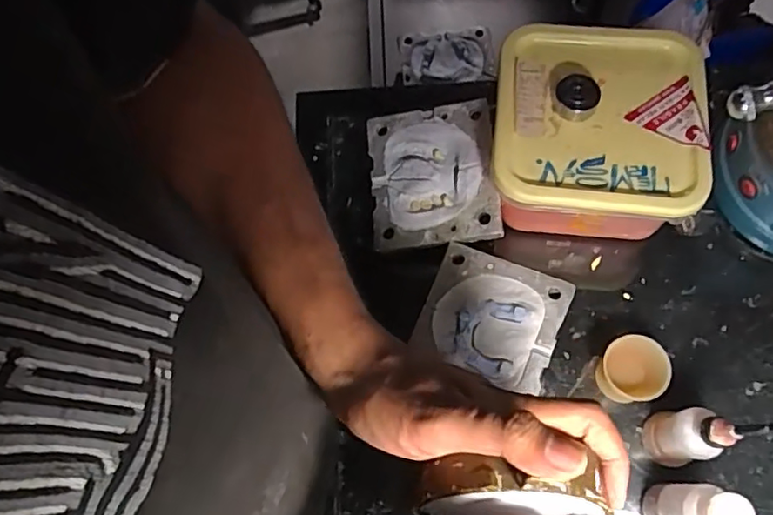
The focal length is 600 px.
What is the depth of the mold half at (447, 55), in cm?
81.1
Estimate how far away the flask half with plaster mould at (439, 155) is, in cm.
53.8
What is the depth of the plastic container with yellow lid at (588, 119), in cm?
53.6
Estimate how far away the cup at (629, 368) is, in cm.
50.2
